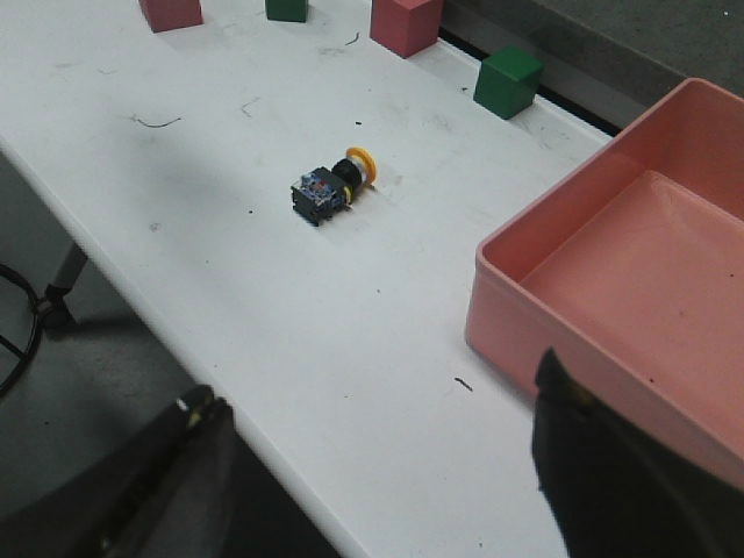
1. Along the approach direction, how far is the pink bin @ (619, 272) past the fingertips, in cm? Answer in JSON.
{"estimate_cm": 36.1}
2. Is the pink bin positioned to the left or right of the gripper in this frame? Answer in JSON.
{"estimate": "right"}
